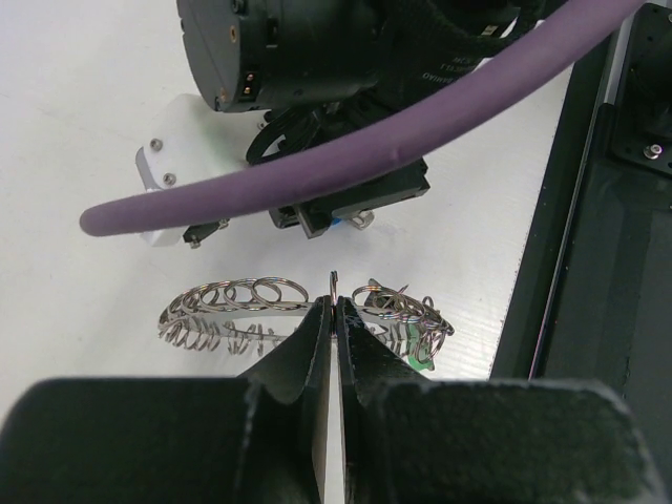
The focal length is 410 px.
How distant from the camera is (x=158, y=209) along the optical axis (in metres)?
0.089

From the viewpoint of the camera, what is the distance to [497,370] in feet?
1.044

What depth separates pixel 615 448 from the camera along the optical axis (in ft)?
0.100

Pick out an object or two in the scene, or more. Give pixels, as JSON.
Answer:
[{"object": "keyring", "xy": [247, 295]}, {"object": "green tag", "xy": [422, 352]}]

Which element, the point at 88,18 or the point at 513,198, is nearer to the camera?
the point at 513,198

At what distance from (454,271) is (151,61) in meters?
0.341

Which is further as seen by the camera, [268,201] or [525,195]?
[525,195]

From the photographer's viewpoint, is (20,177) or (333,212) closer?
(333,212)

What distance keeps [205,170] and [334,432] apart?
0.688ft

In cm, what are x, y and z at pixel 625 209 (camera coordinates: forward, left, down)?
(36.0, -25.4, -4.3)

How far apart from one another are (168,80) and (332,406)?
32.7cm

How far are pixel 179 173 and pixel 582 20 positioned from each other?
0.160 m

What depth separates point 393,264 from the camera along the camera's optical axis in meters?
0.338

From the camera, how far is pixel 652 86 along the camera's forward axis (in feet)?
1.256

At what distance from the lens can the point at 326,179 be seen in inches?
2.95

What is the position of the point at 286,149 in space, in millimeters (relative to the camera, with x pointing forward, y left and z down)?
(209, 26, -55)

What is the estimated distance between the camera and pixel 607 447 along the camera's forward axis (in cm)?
3.1

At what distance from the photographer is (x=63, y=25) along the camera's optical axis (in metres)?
0.397
